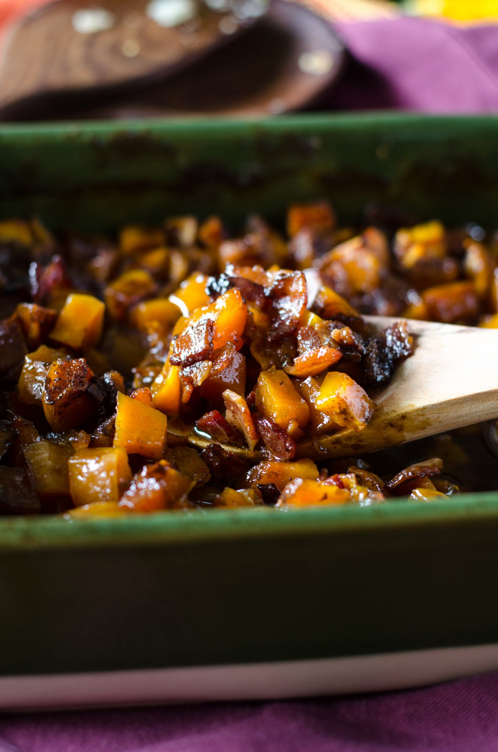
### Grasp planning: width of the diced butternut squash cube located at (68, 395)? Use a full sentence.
The true width of the diced butternut squash cube located at (68, 395) is 0.5 inches.

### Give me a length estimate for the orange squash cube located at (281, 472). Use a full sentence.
The estimated length of the orange squash cube located at (281, 472) is 0.7 inches.

